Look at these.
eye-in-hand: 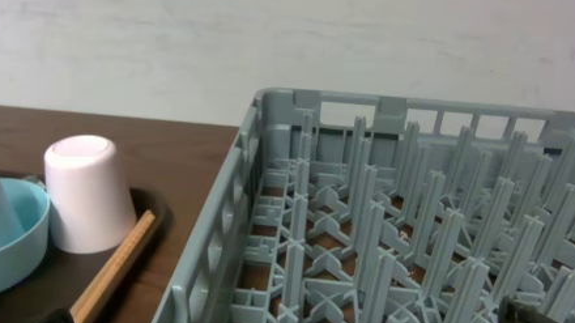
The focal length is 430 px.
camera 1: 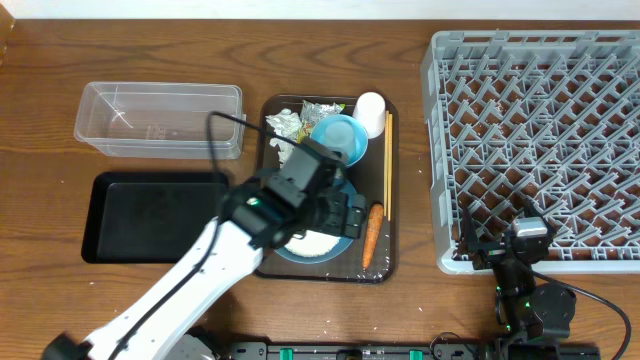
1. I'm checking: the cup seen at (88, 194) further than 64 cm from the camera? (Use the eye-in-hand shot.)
no
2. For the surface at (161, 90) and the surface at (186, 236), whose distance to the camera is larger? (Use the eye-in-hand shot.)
the surface at (161, 90)
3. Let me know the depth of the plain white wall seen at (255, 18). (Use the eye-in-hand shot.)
55.5 cm
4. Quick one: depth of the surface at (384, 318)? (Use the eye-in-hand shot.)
29.8 cm
